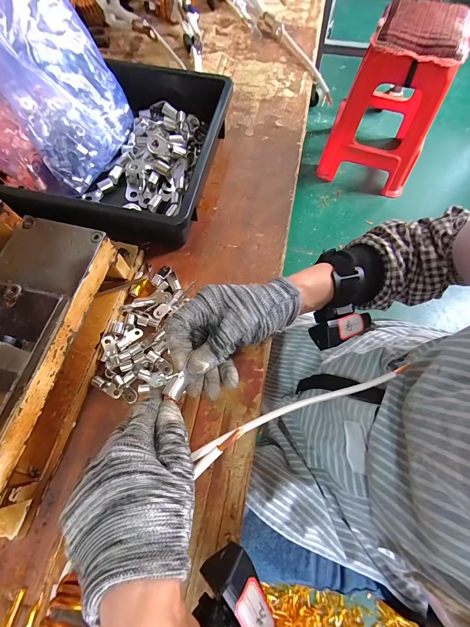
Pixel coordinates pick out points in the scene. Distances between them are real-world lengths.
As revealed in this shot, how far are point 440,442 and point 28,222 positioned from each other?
39.5 cm

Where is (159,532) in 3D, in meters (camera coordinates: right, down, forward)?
(-0.044, 0.126, 0.159)

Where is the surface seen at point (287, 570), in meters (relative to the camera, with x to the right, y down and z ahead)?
(0.065, 0.318, 0.339)

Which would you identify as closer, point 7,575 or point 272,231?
point 7,575

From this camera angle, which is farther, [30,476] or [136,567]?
[30,476]

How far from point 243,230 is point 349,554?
0.41 metres

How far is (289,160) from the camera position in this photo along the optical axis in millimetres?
427

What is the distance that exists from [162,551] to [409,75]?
4.696 feet

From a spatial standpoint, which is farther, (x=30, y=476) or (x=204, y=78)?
(x=204, y=78)

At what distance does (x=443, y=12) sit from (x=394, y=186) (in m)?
0.52

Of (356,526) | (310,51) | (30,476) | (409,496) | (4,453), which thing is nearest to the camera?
(4,453)

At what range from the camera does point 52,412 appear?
0.918ft

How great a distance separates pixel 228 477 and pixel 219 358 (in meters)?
0.12

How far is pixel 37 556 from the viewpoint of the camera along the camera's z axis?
0.811 ft

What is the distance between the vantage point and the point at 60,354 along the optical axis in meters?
0.25

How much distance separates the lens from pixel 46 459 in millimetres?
264

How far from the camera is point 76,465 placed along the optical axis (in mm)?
276

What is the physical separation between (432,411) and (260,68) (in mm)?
572

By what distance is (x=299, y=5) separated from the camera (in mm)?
571

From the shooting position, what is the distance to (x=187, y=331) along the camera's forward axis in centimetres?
24.7

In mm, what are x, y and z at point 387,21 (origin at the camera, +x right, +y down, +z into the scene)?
(493, -942, 965)

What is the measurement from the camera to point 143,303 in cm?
33.3

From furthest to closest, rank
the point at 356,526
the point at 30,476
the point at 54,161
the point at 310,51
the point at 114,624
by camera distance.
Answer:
the point at 310,51 → the point at 54,161 → the point at 356,526 → the point at 30,476 → the point at 114,624
